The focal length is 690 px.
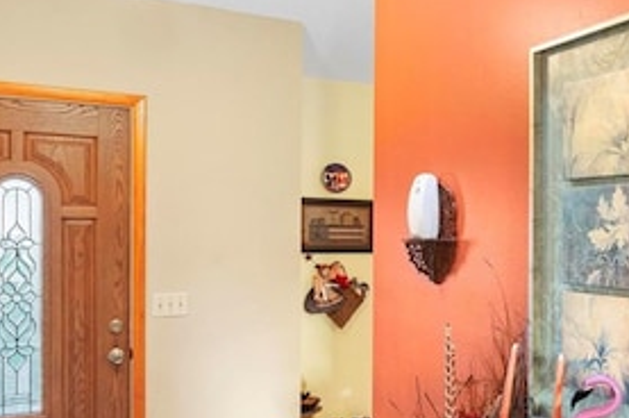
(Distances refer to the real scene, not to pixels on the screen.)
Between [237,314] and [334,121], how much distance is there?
1.60 m

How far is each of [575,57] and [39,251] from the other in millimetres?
2521

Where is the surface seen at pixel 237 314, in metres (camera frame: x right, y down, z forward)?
(-0.36, 0.53, 3.54)

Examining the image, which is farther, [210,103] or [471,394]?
[210,103]

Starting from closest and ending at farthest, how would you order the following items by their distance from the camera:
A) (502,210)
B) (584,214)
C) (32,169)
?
(584,214) < (502,210) < (32,169)

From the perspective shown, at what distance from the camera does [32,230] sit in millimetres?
3287

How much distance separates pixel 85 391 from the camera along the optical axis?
3327 mm

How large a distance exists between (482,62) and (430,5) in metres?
0.42

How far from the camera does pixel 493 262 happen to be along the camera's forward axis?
1.92 m

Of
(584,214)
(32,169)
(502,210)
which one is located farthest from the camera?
(32,169)

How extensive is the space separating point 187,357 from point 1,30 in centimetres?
162

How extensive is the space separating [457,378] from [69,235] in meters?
2.01

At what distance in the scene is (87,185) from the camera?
337cm

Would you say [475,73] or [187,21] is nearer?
[475,73]

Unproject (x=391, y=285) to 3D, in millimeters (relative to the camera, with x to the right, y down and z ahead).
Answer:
(288, 278, 2478)

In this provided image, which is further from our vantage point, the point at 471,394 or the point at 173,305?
the point at 173,305

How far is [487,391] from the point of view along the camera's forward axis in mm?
1906

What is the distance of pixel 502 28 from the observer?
75.8 inches

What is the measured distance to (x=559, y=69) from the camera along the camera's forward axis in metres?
1.67

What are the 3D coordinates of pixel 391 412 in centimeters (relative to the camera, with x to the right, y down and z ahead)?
(28, 73, 242)

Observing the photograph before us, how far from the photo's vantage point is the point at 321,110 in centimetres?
456

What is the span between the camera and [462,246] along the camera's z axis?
208cm

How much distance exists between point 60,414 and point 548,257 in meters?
2.48
